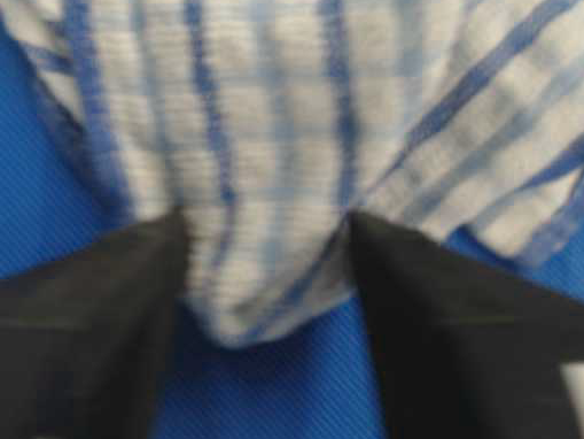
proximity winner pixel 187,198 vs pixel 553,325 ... pixel 553,325
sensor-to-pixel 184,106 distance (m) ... 0.15
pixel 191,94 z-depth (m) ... 0.15
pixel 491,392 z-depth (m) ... 0.09
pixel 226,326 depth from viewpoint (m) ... 0.16
